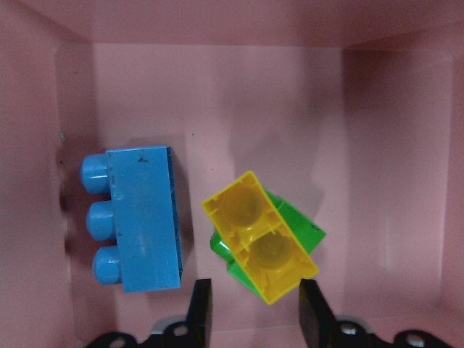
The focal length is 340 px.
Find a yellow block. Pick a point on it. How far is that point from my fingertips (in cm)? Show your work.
Where the fingertips would meet: at (260, 295), depth ≈ 16.0 cm
Yellow block: at (262, 242), depth ≈ 19.7 cm
Ahead = object depth − fingertip depth = 19.7 − 16.0 = 3.7 cm
Right of the fingertips ≈ 0.4 cm
Down from the fingertips ≈ -1.8 cm
Straight-line distance = √(ahead² + right² + down²) = √(3.7² + 0.4² + (-1.8)²) = 4.1 cm
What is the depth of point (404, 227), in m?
0.280
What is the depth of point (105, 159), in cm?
21.5
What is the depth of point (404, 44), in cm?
25.3
